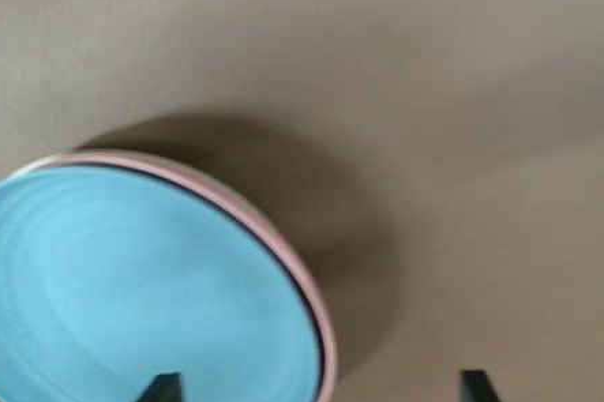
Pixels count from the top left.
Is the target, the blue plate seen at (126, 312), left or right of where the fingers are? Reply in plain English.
Confirmed: left.
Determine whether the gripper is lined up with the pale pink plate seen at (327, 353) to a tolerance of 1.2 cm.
No
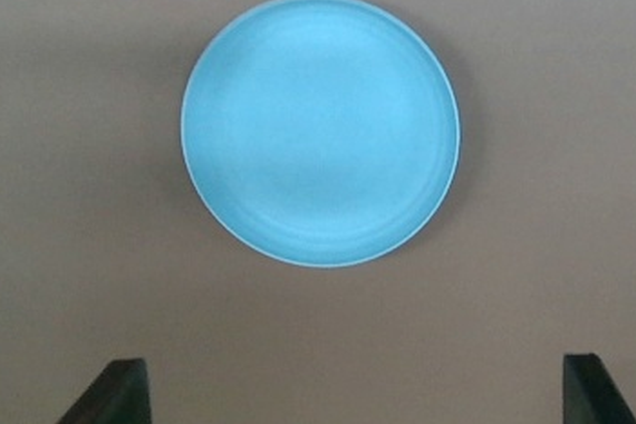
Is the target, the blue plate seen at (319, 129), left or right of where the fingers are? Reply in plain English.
Confirmed: left.
